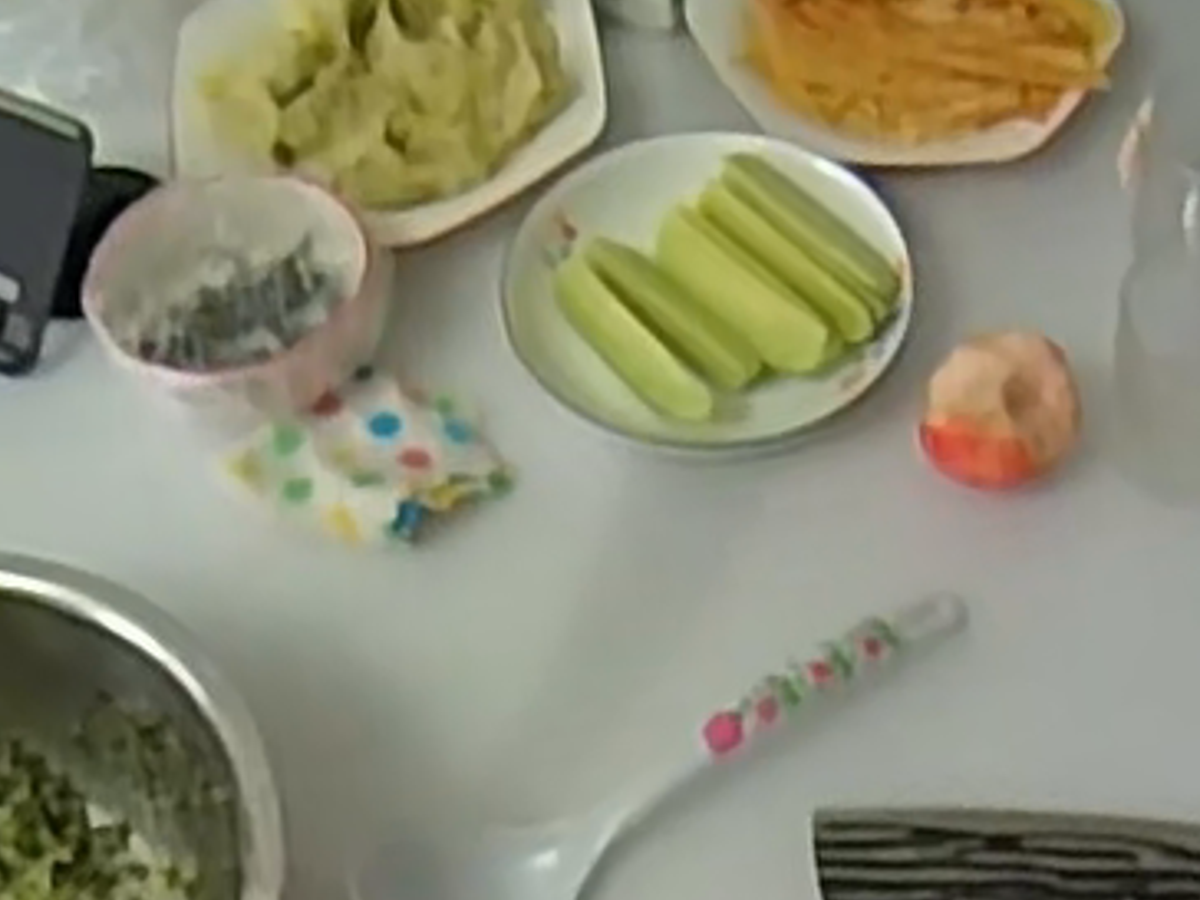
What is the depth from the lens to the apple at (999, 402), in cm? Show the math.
Edge pixels: (1001, 331), (1001, 494)
Actual span across the line of sight ~ 6.9 cm
Span in the image = 494 - 331 = 163 px
Focal length ~ 1980 px
Distance = focal length * actual span / span in the image = 1980 * 6.9 / 163 = 83.8 cm
